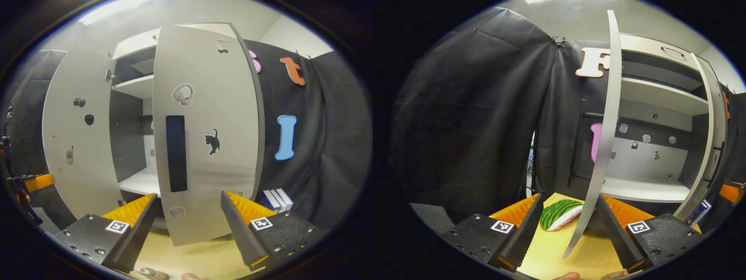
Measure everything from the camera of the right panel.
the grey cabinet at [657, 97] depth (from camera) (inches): 14.9
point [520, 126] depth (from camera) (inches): 25.3
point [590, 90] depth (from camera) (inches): 26.9
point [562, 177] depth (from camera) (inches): 32.3
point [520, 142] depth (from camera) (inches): 26.2
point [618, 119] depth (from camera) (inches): 23.4
